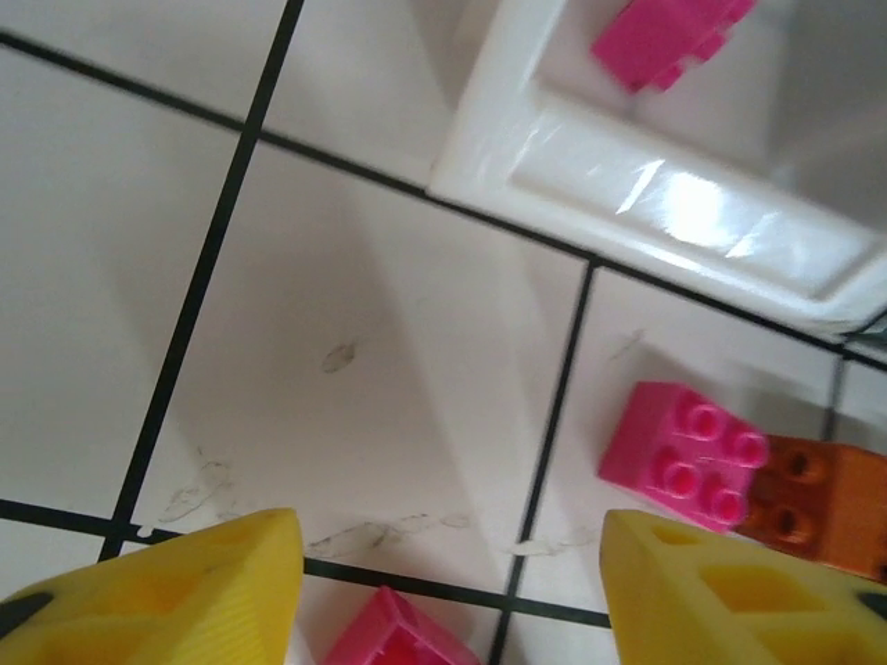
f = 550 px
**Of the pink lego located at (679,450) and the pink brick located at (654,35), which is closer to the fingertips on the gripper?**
The pink lego

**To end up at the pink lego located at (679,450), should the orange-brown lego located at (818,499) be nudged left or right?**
Left

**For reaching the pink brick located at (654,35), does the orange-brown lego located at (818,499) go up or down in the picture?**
Up

